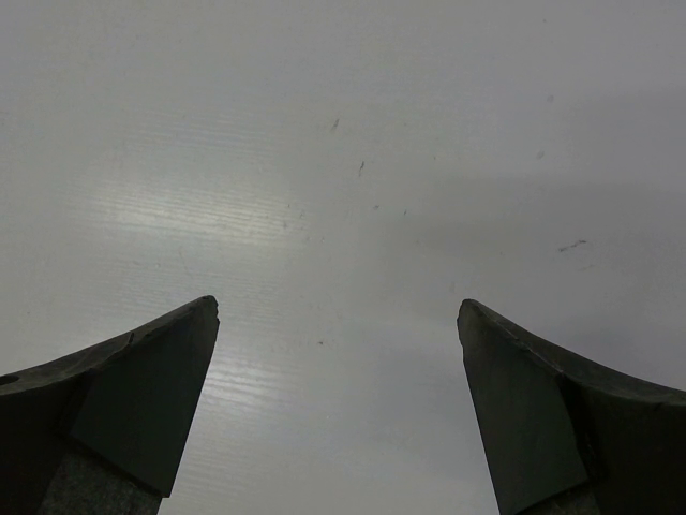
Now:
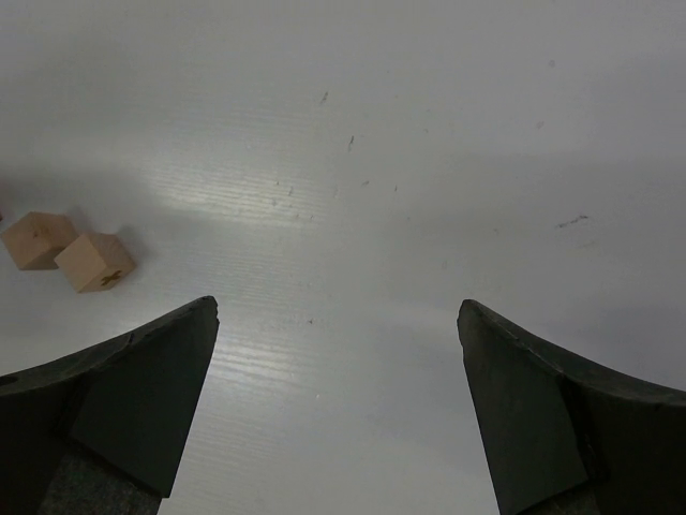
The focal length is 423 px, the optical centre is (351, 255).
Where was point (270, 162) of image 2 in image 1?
[281, 185]
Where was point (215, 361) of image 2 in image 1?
[223, 382]
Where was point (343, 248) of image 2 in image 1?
[353, 270]
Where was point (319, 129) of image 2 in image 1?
[330, 154]
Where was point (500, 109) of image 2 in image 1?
[503, 139]
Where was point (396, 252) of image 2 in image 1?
[405, 274]
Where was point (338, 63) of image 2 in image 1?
[348, 92]
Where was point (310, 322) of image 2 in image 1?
[320, 343]
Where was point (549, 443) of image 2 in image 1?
on the gripper
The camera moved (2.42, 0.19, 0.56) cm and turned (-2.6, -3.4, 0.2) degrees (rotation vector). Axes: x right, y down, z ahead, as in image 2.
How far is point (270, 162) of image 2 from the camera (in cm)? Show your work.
Same point in image 1: (281, 185)
Lens distortion: small
Without the rotation = (281, 185) rotated by (2.6, 3.4, -0.2) degrees = (306, 166)
Disparity in x = 306 - 270 = 36 px
Pixels from centre = 306 - 351 = -45 px
Depth = (focal length * move right - pixels from centre * move ahead) / disparity = (423 * 2.42 - (-45) * 0.56) / 36 = (1023.66 - (-25.2)) / 36 = 1048.86 / 36 = 29.1 cm
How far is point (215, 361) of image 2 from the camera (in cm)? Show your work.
Same point in image 1: (223, 382)
Lens distortion: small
Without the rotation = (223, 382) rotated by (2.6, 3.4, -0.2) degrees = (252, 360)
Disparity in x = 252 - 215 = 37 px
Pixels from centre = 252 - 351 = -99 px
Depth = (focal length * move right - pixels from centre * move ahead) / disparity = (423 * 2.42 - (-99) * 0.56) / 37 = (1023.66 - (-55.44)) / 37 = 1079.1 / 37 = 29.2 cm
